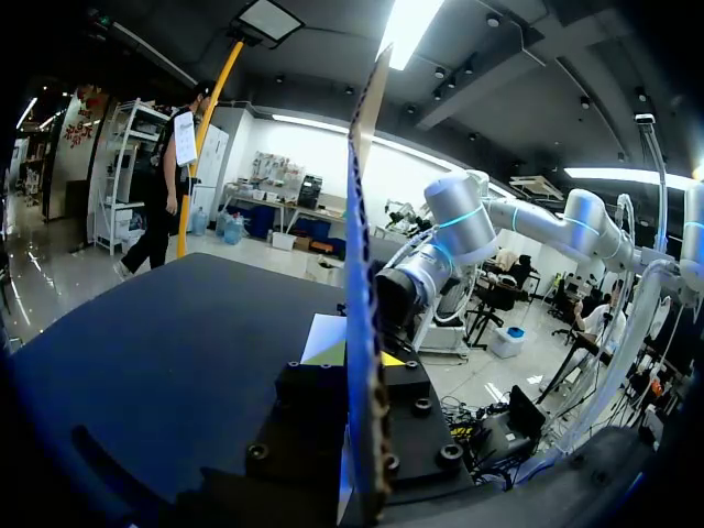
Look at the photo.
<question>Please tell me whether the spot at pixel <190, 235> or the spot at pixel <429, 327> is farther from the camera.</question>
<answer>spot at pixel <190, 235></answer>
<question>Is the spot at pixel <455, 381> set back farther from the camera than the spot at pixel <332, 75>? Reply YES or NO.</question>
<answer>NO</answer>
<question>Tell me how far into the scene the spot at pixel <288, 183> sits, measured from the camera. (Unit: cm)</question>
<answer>454</answer>
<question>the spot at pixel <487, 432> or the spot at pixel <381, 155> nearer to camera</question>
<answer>spot at pixel <487, 432></answer>
